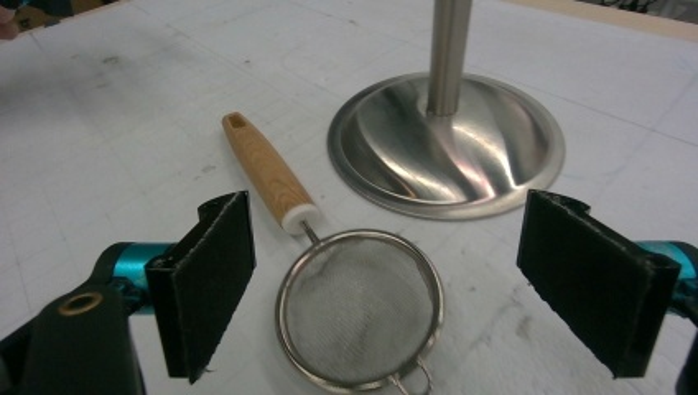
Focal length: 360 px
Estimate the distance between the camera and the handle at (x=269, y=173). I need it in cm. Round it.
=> Around 19 centimeters.
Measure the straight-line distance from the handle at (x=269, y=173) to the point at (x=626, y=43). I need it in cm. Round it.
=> That's roughly 30 centimeters.
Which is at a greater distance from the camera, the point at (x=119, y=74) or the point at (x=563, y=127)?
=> The point at (x=119, y=74) is further.
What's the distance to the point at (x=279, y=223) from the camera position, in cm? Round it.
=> Estimated at 18 centimeters.
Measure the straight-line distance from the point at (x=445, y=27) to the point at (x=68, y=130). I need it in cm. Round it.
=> Close to 29 centimeters.
